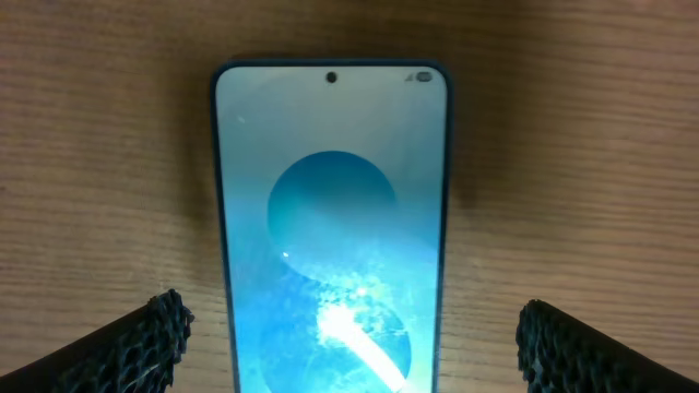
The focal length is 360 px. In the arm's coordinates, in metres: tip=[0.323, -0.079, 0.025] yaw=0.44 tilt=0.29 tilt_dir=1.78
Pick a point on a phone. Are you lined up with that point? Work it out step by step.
Phone: pixel (333, 126)
Where the gripper would land: (344, 282)
Error right in the picture ≈ -0.004 m
Error up in the picture ≈ 0.052 m
Picture right, in the arm's axes = (cos(yaw), sin(yaw)) = (cos(0.44), sin(0.44)) = (0.905, 0.426)
Picture up, in the arm's axes = (-sin(yaw), cos(yaw)) = (-0.426, 0.905)
Move = error right × picture right + error up × picture up = -0.004 × (0.905, 0.426) + 0.052 × (-0.426, 0.905) = (-0.026, 0.045) m
Goal = tip + move = (0.323, -0.079) + (-0.026, 0.045) = (0.297, -0.034) m
Distance to move = √((-0.026)² + 0.045²) = 0.052 m
Lined up (within 0.02 m)? 0.052 ≥ 0.02, so no
